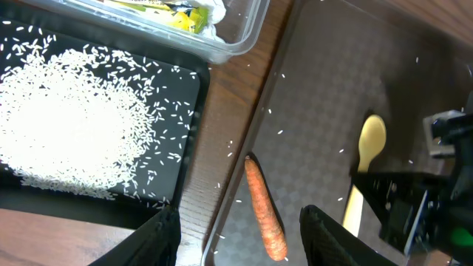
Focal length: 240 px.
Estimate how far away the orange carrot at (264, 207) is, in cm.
29.3
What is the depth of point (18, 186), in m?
0.254
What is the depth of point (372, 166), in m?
0.321
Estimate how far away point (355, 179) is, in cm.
31.0
